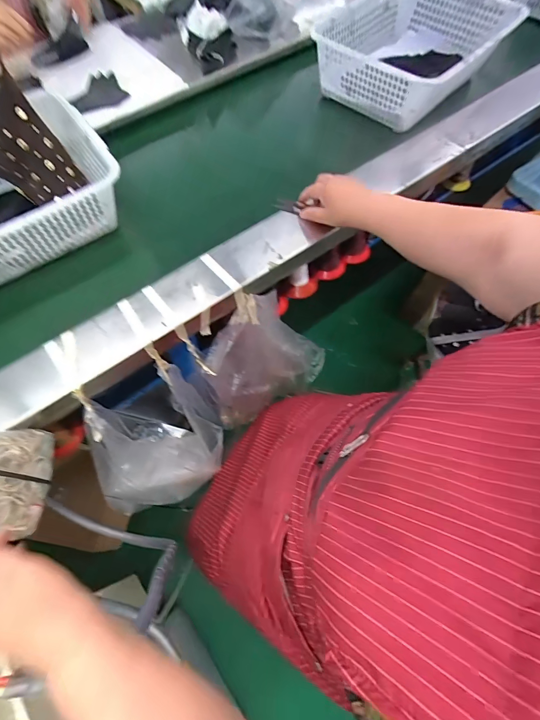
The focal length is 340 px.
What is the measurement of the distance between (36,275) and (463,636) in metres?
0.679

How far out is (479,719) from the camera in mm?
140

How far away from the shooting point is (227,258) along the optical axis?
0.543 m

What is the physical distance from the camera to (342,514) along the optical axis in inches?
9.39

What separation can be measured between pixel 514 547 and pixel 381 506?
0.068 meters

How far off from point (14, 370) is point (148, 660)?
0.398 m

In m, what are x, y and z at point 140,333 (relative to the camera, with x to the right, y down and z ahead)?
(-0.189, -0.038, 0.475)

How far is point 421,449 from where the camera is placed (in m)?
0.233

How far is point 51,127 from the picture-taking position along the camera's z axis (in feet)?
1.994

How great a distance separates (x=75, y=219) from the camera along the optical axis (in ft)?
1.688

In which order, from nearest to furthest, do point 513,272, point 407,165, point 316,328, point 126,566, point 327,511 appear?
1. point 327,511
2. point 513,272
3. point 407,165
4. point 126,566
5. point 316,328

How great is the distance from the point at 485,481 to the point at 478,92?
1013 millimetres

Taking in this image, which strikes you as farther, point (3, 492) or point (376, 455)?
point (3, 492)

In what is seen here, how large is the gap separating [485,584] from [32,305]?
2.249 ft

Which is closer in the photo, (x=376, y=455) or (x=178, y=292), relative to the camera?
(x=376, y=455)

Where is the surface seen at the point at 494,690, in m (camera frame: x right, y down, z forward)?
(0.087, 0.130, 0.143)

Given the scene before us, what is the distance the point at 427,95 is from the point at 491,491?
735 mm

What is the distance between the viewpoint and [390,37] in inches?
33.57

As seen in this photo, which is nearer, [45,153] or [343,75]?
[45,153]

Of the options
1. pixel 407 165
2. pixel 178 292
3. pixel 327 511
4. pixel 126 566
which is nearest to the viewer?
pixel 327 511

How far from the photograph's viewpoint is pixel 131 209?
2.532 ft

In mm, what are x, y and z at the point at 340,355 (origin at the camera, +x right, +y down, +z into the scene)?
(254, -19, 1290)

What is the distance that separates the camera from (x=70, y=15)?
74.1cm
